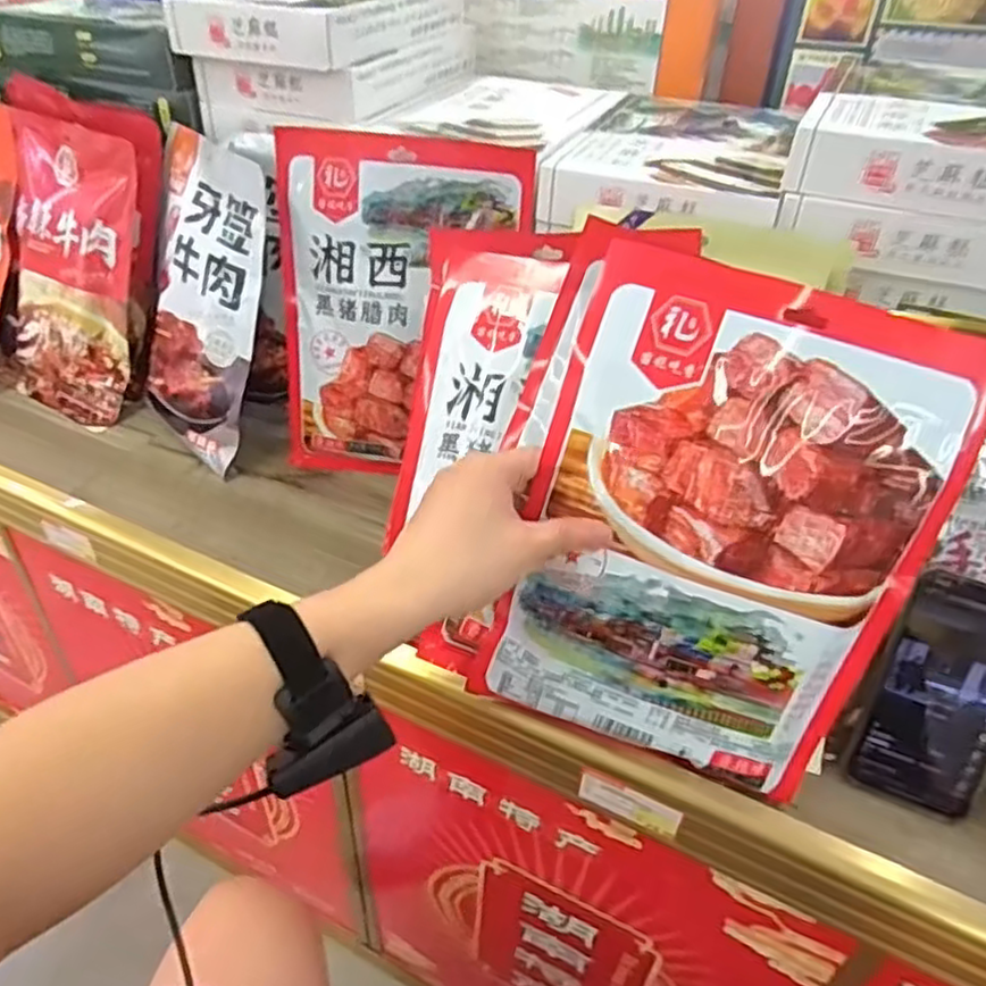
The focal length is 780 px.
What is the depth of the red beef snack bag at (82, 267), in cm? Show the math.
Edges: (74, 122), (74, 422)
True size ≈ 32.1 cm
Size in pixels = 422 - 122 = 300 px
Depth = focal length · true size / size in pixels = 780 · 32.1 / 300 = 83.5 cm
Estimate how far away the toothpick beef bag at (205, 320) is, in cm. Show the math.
Edges: (221, 144), (196, 455)
True size ≈ 30.2 cm
Size in pixels = √((221 - 196)² + (455 - 144)²) = 312 px
Depth = focal length · true size / size in pixels = 780 · 30.2 / 312 = 75.5 cm
